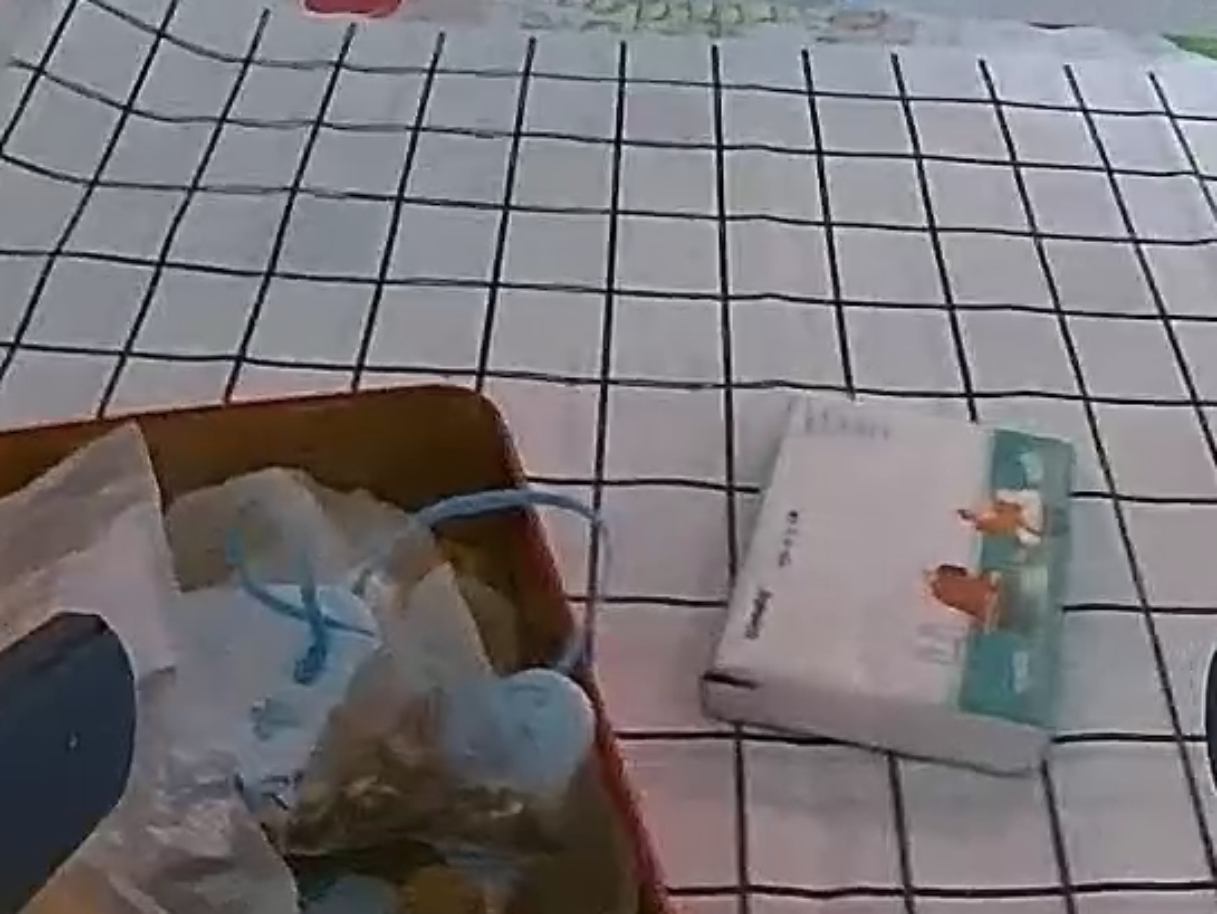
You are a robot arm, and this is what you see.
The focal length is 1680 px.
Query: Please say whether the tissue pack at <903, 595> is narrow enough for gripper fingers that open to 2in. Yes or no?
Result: no
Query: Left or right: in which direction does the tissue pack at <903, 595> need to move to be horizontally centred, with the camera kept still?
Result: left
